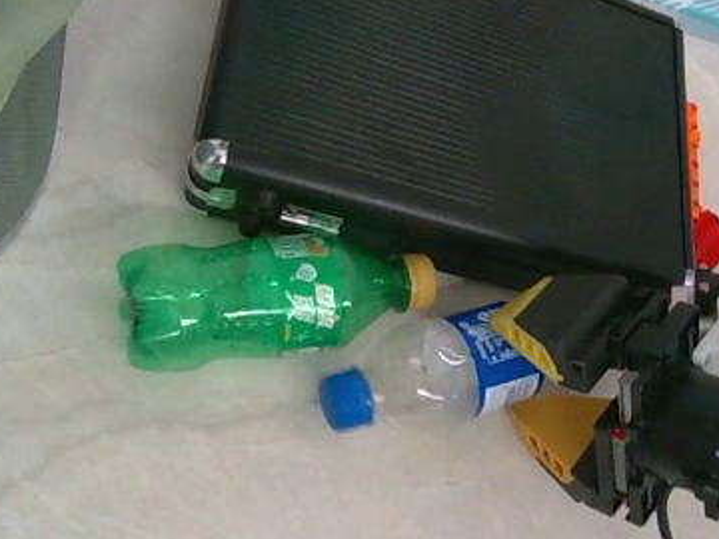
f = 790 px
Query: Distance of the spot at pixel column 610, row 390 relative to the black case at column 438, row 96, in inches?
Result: 7.4
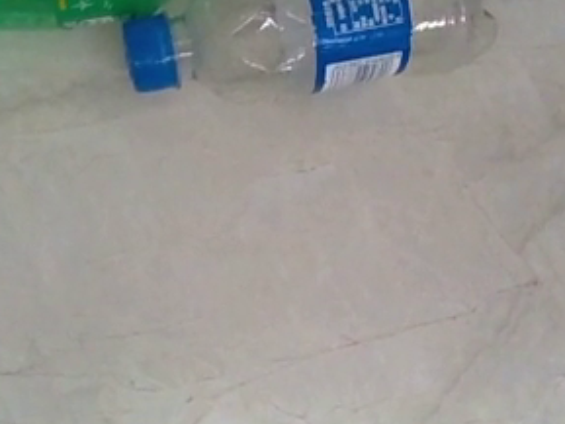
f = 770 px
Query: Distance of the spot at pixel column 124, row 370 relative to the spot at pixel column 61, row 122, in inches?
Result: 4.2
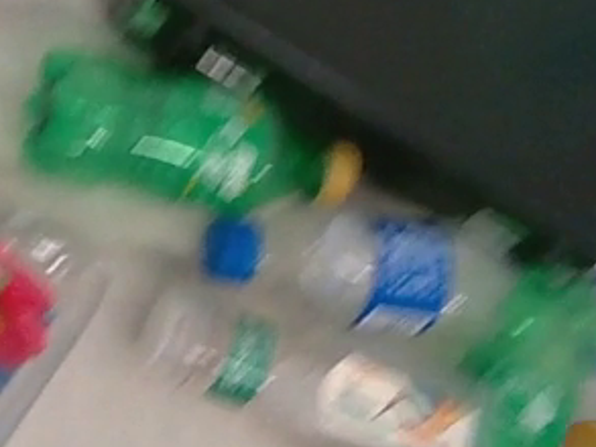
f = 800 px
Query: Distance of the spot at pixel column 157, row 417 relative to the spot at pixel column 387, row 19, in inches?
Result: 8.9
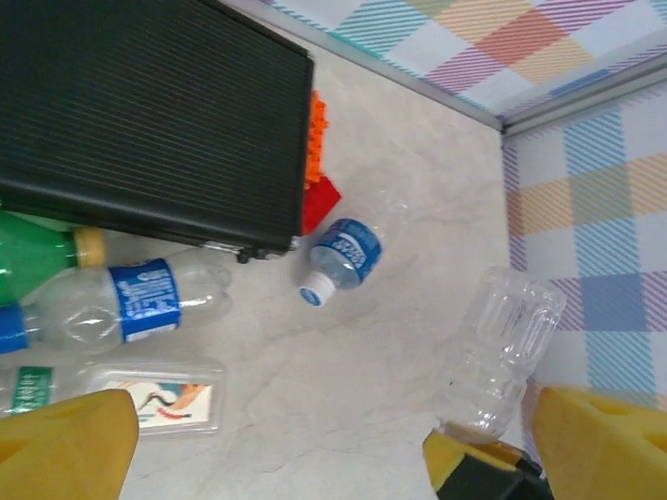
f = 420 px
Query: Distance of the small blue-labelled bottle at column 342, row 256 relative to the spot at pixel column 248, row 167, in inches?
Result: 4.9
